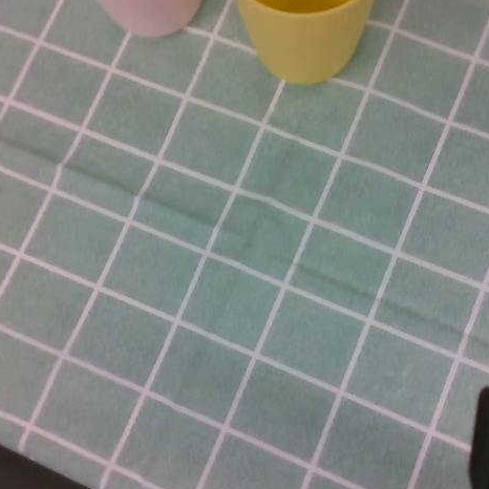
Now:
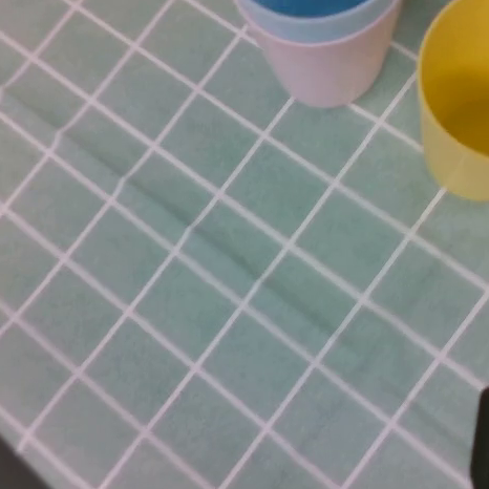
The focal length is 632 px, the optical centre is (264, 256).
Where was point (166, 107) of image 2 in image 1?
[13, 63]
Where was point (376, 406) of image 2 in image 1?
[268, 276]
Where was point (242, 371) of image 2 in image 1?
[143, 279]
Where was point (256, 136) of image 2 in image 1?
[104, 72]
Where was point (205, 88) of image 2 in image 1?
[46, 40]
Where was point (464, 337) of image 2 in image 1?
[327, 198]
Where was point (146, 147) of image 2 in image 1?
[2, 104]
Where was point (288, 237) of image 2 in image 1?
[155, 154]
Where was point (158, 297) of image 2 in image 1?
[47, 234]
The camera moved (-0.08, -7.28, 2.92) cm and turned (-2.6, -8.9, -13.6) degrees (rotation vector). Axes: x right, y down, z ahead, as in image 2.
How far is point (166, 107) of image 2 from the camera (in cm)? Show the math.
Same point in image 1: (13, 63)
Lens distortion: small
Without the rotation = (13, 63) rotated by (2.6, 8.9, 13.6) degrees = (170, -1)
Parallax in y = -1 - 107 = -108 px
Pixels from centre = -1 - 256 = -257 px
Depth = (focal length · move down - pixels from centre · move ahead) / parallax = (632 · (-7.28) - (-257) · 2.92) / (-108) = (-4600.96 - (-750.44)) / (-108) = -3850.52 / (-108) = 35.7 cm
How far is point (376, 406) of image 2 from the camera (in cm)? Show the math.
Same point in image 1: (268, 276)
Lens distortion: small
Without the rotation = (268, 276) rotated by (2.6, 8.9, 13.6) degrees = (365, 260)
Parallax in y = 260 - 406 = -146 px
Pixels from centre = 260 - 256 = 4 px
Depth = (focal length · move down - pixels from centre · move ahead) / parallax = (632 · (-7.28) - 4 · 2.92) / (-146) = (-4600.96 - 11.68) / (-146) = -4612.64 / (-146) = 31.6 cm
